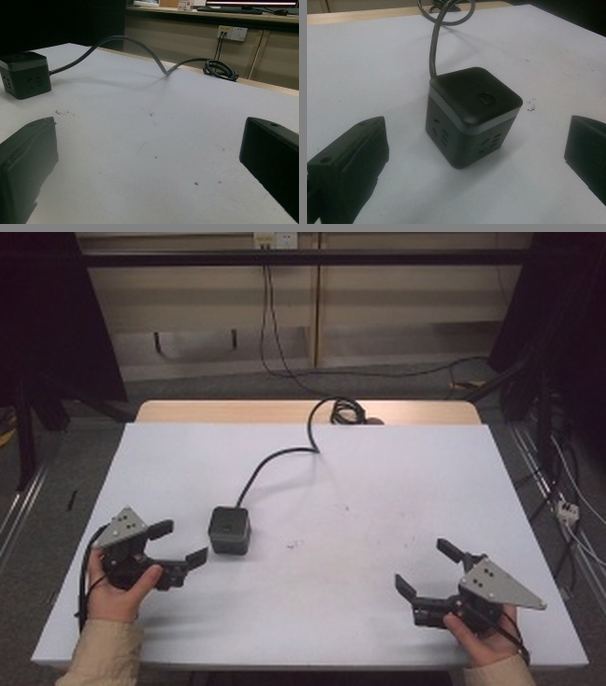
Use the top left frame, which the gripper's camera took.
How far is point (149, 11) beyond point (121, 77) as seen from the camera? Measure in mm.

Approximately 1215 mm.

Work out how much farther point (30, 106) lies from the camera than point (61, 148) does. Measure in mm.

By about 74 mm.

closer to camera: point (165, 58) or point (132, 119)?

Point (132, 119), I think.

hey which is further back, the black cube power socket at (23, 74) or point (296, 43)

Point (296, 43).

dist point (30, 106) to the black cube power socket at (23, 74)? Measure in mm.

approx 48 mm

